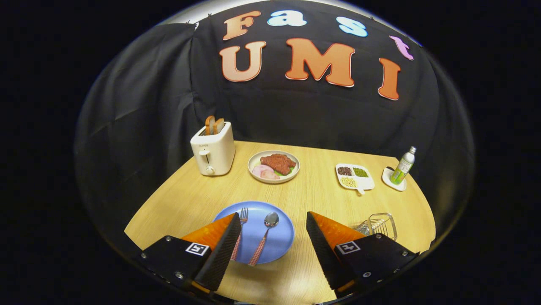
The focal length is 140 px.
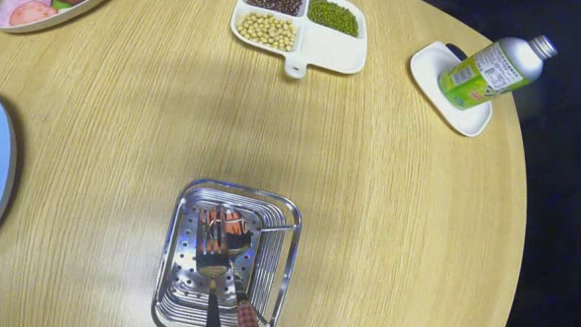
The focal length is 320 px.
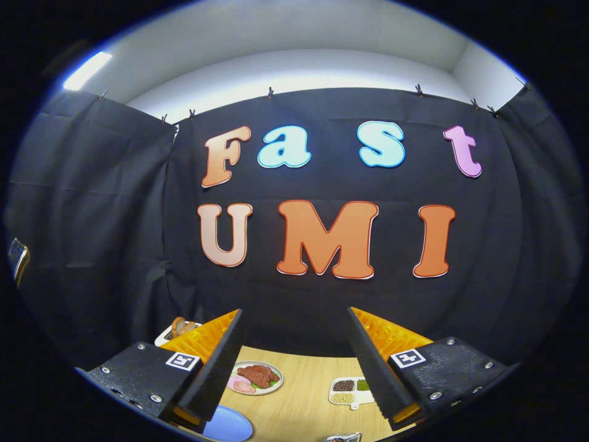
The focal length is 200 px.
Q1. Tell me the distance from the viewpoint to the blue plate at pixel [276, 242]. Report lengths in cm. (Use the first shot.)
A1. ~27.1 cm

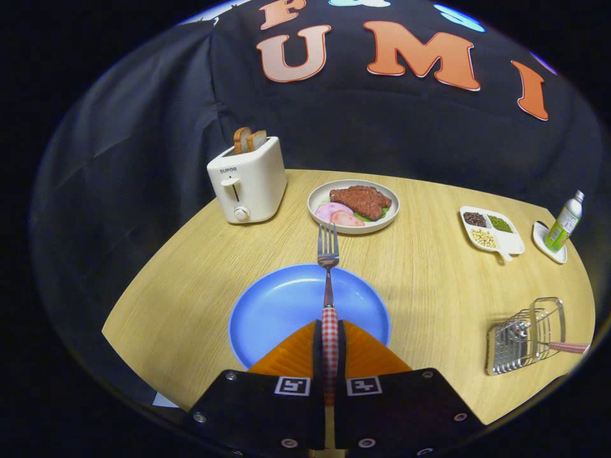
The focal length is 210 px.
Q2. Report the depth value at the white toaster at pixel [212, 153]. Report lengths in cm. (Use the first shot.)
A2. ~43.0 cm

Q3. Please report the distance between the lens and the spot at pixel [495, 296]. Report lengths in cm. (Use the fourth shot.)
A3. ~21.2 cm

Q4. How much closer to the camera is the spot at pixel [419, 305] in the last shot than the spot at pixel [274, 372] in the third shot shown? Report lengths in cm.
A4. 22.5 cm

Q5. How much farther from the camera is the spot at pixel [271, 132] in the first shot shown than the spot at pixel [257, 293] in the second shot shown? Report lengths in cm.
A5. 56.5 cm

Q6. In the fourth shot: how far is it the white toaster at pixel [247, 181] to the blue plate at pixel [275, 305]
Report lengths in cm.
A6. ~25.8 cm

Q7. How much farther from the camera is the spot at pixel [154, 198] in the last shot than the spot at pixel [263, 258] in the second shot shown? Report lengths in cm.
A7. 44.9 cm

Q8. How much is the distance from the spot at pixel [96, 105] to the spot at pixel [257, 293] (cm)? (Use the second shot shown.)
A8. ~25.5 cm

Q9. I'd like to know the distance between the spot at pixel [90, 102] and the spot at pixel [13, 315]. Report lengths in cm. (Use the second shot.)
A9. ~25.8 cm

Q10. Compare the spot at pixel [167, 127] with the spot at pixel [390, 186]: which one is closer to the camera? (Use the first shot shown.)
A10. the spot at pixel [390, 186]

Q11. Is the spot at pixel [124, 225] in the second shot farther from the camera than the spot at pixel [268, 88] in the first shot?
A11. no

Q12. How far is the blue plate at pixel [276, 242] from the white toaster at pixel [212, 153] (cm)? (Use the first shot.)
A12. ~35.9 cm

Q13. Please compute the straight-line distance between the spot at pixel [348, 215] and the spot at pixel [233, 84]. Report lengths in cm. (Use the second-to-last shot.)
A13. ~111.7 cm

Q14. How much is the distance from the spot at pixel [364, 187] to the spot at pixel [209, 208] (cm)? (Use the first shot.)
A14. ~52.7 cm

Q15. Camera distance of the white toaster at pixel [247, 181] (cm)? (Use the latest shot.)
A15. ~38.0 cm

